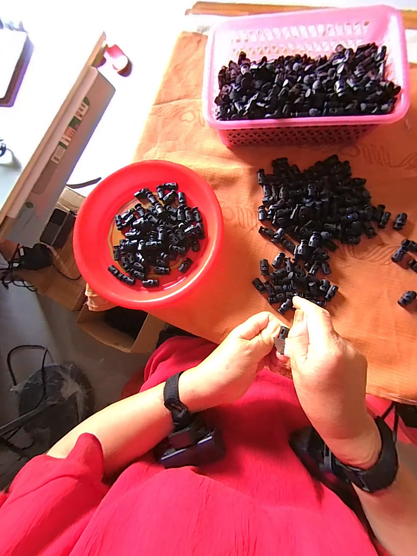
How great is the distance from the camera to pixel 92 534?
0.540 ft

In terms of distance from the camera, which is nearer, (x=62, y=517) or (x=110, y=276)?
(x=62, y=517)

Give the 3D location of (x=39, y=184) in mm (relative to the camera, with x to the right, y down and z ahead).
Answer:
(-430, -239, 540)

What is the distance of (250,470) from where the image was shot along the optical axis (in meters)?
0.245

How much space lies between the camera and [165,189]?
15.37 inches

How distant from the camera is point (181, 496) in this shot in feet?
0.633

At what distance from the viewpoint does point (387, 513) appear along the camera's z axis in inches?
8.33

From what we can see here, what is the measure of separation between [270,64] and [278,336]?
437 mm

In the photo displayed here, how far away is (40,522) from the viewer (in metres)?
0.166

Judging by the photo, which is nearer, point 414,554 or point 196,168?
point 414,554

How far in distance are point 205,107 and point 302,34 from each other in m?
0.235

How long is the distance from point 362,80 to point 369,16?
14.7 cm

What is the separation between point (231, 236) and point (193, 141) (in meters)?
0.215

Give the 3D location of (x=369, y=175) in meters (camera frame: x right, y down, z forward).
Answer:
(0.281, -0.179, 0.371)

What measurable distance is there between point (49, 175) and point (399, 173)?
0.777m

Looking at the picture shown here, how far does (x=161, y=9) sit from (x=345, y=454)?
1779 millimetres

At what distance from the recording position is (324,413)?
21.0cm

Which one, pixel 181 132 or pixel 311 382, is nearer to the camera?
pixel 311 382

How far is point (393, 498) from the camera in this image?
21.1 centimetres

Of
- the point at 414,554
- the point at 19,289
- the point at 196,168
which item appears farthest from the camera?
the point at 19,289

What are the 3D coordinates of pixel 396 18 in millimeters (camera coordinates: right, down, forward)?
(292, -402, 329)

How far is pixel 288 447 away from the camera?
0.262 metres

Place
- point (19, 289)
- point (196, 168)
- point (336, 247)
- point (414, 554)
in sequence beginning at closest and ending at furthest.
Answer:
1. point (414, 554)
2. point (336, 247)
3. point (196, 168)
4. point (19, 289)
